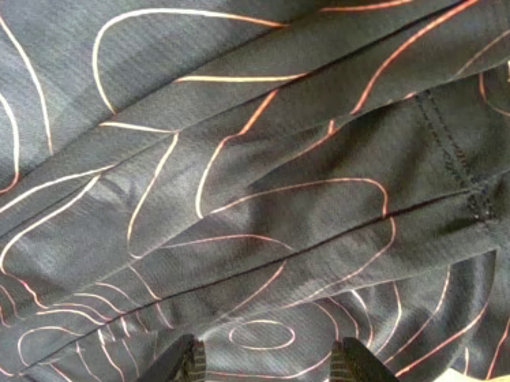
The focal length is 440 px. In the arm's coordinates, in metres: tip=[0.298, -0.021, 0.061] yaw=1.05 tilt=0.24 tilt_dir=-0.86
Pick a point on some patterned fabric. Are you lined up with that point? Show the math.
Patterned fabric: pixel (207, 145)
Going straight down, the gripper lands at: (282, 192)
Offset right in the image ≈ -0.023 m
Offset up in the image ≈ 0.017 m
Image right, in the arm's axes = (cos(yaw), sin(yaw)) = (cos(1.05), sin(1.05)) = (0.498, 0.867)
Image up, in the arm's axes = (-sin(yaw), cos(yaw)) = (-0.867, 0.498)
Move = offset right × image right + offset up × image up = -0.023 × (0.498, 0.867) + 0.017 × (-0.867, 0.498) = (-0.026, -0.011) m
Target = tip + move = (0.298, -0.021) + (-0.026, -0.011) = (0.272, -0.032) m
Distance to move = √((-0.026)² + (-0.011)²) = 0.028 m
Lined up (within 0.02 m)? 0.028 ≥ 0.02, so no
